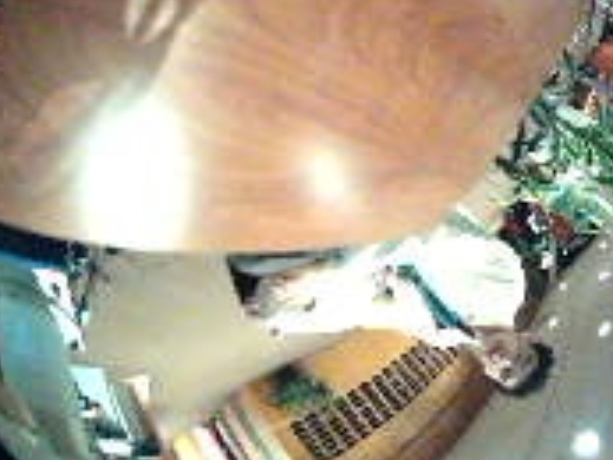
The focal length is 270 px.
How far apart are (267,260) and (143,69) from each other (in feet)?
1.612

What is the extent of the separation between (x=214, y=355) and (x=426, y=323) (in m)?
2.446

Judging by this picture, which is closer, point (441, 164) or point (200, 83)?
point (200, 83)

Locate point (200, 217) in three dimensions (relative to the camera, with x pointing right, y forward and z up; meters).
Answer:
(-0.063, 0.161, 0.005)

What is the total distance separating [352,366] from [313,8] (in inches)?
204.39

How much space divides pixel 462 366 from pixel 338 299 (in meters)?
5.521

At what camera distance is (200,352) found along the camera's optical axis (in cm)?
247.0

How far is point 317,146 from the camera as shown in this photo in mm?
157

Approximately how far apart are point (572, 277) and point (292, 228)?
7.389 meters

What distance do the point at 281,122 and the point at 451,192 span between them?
29.6cm

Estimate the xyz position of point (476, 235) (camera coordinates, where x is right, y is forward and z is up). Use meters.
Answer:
(0.450, 0.644, -0.042)

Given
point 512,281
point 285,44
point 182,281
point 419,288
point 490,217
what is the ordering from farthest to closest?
point 490,217
point 182,281
point 419,288
point 512,281
point 285,44

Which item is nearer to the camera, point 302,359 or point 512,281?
point 512,281

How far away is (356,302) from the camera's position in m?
0.833

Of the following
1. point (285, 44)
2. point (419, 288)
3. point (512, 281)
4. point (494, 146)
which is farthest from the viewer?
point (419, 288)

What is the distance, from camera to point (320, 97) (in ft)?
0.424

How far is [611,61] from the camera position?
1671 mm

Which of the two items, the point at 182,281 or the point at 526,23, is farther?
the point at 182,281

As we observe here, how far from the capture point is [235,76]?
103mm

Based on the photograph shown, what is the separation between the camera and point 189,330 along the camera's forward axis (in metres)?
2.073

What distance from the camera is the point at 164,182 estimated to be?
132 millimetres

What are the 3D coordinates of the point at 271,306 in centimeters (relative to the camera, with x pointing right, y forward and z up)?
(-9.8, 75.5, -20.7)

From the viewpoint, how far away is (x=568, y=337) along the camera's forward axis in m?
3.667
